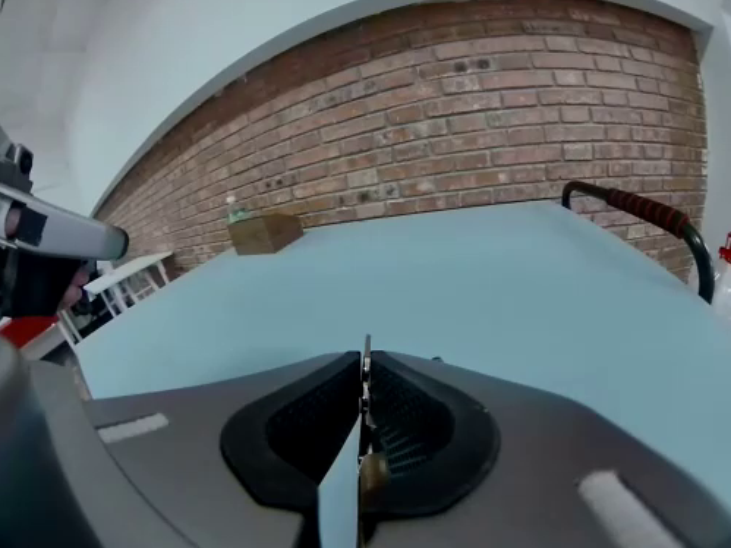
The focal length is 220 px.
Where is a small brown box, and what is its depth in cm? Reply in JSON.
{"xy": [262, 235], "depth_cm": 61.9}
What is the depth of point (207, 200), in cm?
98.6
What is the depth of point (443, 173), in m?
0.653
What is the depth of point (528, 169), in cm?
56.6
